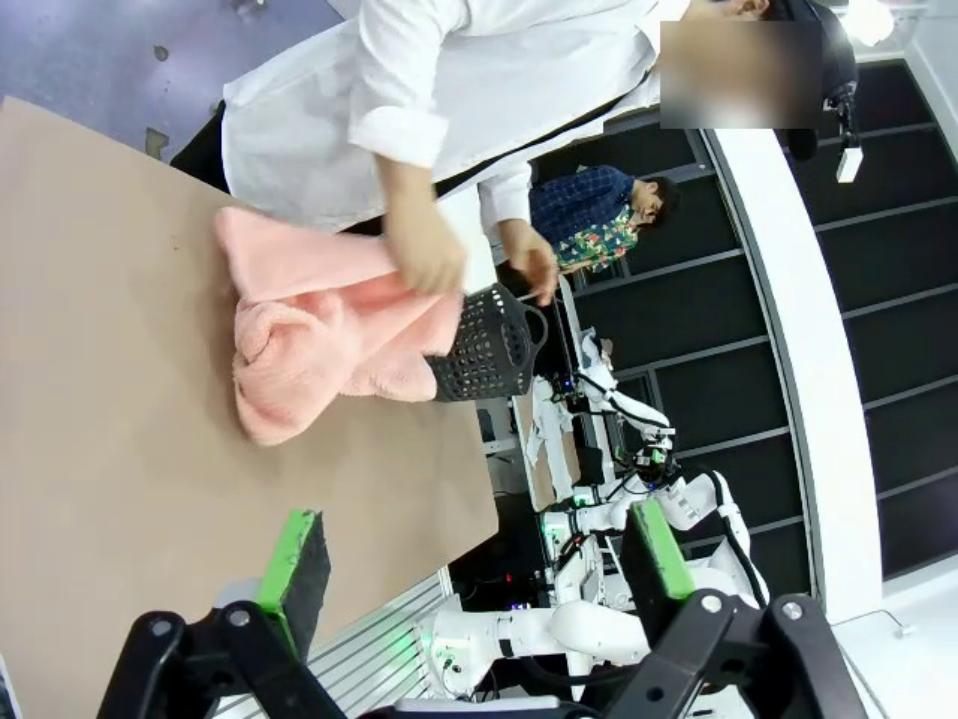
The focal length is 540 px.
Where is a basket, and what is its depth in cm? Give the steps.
Pixel: (485, 346)
Edge pixels: (477, 292), (486, 398)
Apparent size = √((486 − 477)² + (398 − 292)²) = 106 px
Real size ≈ 21.3 cm
Depth = focal length × real size ÷ apparent size = 540 × 21.3 ÷ 106 = 108.5 cm
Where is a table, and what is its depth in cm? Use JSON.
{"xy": [120, 375], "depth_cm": 44.5}
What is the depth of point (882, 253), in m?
3.008
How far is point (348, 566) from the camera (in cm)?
71.9
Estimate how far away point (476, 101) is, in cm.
69.3
